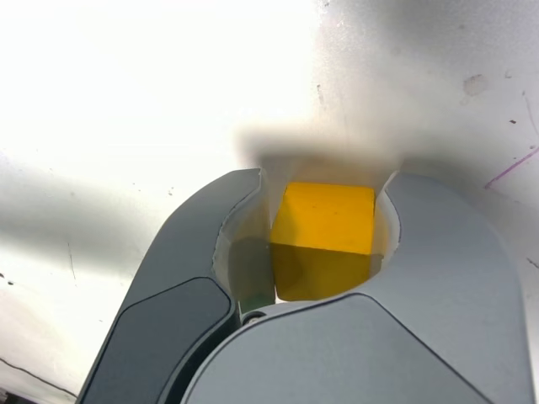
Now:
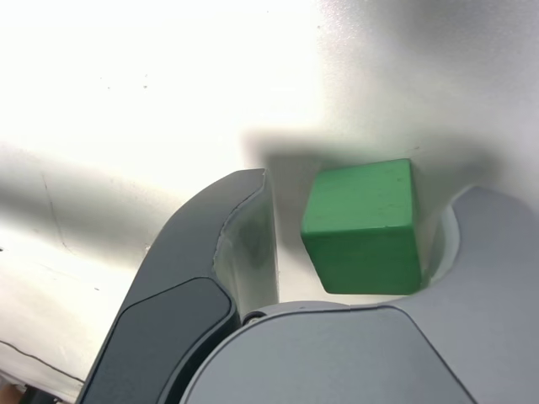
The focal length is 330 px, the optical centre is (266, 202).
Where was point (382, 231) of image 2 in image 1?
hidden
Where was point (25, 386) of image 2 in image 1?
[6, 394]
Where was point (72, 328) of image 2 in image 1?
[67, 348]
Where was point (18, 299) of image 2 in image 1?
[18, 321]
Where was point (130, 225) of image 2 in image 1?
hidden
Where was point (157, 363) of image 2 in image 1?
on the gripper
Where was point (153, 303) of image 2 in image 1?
on the gripper
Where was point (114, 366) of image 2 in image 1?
on the gripper
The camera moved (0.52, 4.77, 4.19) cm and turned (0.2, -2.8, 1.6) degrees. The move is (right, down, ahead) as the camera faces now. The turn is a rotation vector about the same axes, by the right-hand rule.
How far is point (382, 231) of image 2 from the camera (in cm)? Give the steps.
In image 1: hidden, so can't triangulate
Depth ≈ 10.6 cm
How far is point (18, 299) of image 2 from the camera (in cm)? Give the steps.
In image 1: (18, 321)
Lens distortion: small
Corrected for the turn = (18, 321) rotated by (-0.2, 2.8, -1.6) degrees = (45, 325)
Disparity in x = 45 - 18 = 27 px
Pixels from centre = 45 - 266 = -221 px
Depth = (focal length · move right - pixels from centre · move ahead) / disparity = (330 · 0.52 - (-221) · 4.19) / 27 = (171.6 - (-925.99)) / 27 = 1097.59 / 27 = 40.7 cm
